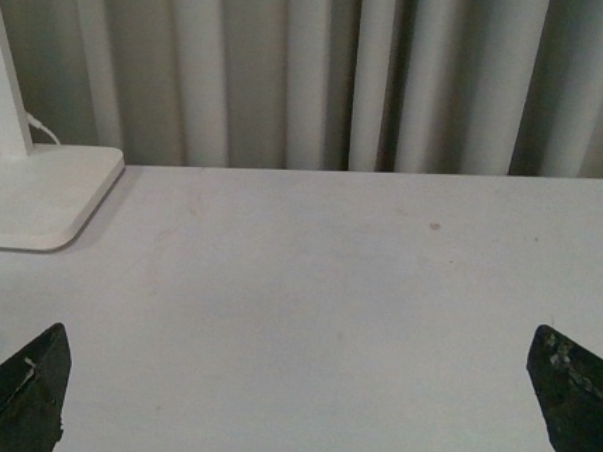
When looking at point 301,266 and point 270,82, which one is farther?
point 270,82

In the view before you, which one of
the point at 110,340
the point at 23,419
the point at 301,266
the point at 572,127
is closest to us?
the point at 23,419

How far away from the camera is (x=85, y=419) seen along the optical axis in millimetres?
291

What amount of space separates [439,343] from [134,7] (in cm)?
41.2

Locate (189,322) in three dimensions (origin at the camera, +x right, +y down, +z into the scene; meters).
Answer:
(-0.073, 0.063, 0.360)

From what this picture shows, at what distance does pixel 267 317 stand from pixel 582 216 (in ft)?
0.957

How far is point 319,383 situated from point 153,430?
0.095 metres

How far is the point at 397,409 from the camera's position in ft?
1.009

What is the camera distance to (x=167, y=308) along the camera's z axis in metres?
0.371

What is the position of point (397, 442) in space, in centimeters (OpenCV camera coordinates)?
(4.7, 10.9, 28.9)

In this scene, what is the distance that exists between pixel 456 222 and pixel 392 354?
0.173 meters

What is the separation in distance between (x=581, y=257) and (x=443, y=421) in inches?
8.10

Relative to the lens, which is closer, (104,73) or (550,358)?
(550,358)

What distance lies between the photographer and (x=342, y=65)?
0.543 meters

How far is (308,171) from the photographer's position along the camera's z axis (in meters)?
0.559

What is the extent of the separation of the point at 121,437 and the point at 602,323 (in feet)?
0.985

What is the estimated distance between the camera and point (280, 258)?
423 mm

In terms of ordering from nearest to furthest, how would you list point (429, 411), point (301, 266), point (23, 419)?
1. point (23, 419)
2. point (429, 411)
3. point (301, 266)

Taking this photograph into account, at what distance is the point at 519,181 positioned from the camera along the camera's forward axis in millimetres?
547

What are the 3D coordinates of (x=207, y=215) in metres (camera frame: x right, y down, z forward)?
(-0.081, -0.009, 0.477)

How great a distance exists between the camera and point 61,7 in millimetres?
526

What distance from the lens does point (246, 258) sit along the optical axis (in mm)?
422
